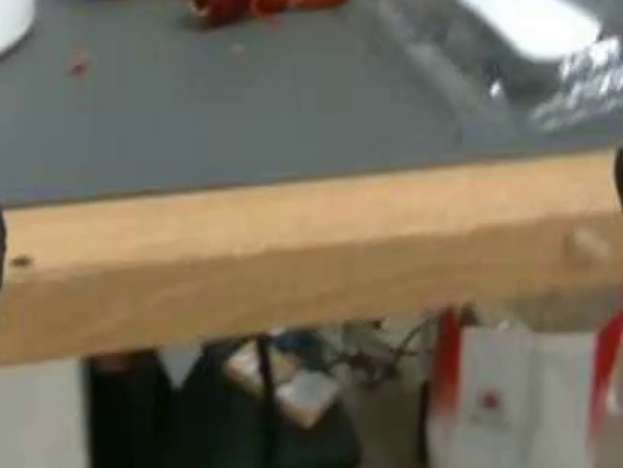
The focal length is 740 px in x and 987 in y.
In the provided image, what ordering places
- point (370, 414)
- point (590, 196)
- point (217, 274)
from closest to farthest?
point (217, 274), point (590, 196), point (370, 414)

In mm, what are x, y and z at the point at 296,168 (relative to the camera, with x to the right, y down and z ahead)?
(-5, -16, 246)

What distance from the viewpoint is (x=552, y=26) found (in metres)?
0.306

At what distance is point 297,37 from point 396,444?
1048 mm

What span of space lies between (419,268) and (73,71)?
0.563 ft

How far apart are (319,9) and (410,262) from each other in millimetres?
212

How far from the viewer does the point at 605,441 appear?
1208 millimetres

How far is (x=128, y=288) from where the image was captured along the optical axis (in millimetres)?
201

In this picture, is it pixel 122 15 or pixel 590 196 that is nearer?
pixel 590 196

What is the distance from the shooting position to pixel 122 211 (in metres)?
0.220

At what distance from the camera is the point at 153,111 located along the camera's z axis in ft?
0.925

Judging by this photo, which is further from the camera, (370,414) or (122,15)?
(370,414)

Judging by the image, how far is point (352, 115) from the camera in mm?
288

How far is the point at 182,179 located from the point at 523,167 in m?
0.115

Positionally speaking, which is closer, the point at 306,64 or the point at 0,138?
the point at 0,138

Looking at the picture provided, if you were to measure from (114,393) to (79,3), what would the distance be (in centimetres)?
93.8

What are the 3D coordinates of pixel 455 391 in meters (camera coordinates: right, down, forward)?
(0.208, 0.170, 1.129)

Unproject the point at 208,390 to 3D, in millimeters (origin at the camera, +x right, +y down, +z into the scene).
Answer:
(-181, 202, 1306)

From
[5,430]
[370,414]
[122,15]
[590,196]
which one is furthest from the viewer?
[370,414]

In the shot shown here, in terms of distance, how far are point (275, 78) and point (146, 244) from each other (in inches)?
4.92

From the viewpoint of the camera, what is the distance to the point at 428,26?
338 millimetres

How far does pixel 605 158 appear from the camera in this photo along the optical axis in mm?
266

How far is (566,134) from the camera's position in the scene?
281 millimetres
